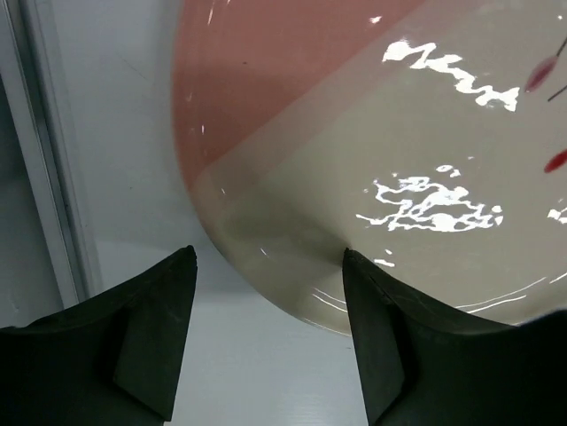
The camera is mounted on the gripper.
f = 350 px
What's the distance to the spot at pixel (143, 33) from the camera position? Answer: approx. 0.109 m
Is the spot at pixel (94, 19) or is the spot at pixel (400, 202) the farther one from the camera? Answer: the spot at pixel (400, 202)
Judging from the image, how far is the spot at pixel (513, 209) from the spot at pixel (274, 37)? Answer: approx. 0.114 m
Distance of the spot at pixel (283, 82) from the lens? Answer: approx. 0.114 m
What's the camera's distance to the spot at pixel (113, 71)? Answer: approx. 0.115 m
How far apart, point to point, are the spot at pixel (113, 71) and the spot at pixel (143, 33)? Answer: approx. 0.017 m
